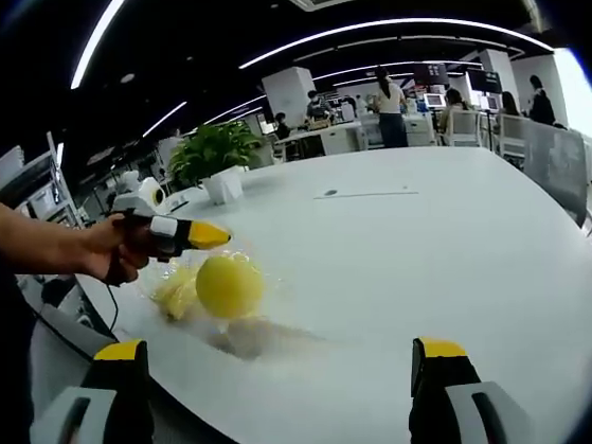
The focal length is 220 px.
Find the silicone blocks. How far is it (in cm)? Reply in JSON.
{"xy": [228, 286], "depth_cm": 25.2}
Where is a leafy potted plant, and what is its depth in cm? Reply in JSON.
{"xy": [213, 156], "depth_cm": 73.6}
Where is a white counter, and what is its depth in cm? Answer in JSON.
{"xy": [416, 249], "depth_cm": 30.9}
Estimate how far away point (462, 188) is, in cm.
41.8
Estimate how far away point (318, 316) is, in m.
0.271
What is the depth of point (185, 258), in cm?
54.4
